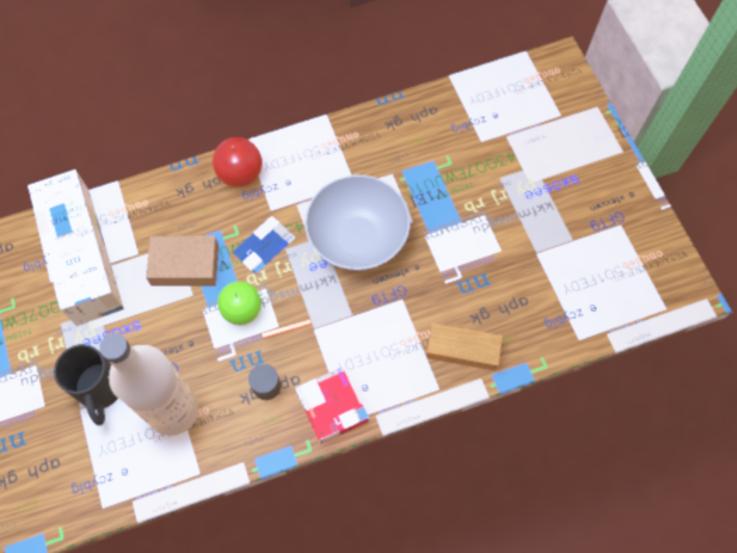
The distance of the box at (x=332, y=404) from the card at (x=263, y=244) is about 28 cm.
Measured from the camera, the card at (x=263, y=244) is 127 cm away.
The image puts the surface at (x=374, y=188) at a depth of 126 cm.
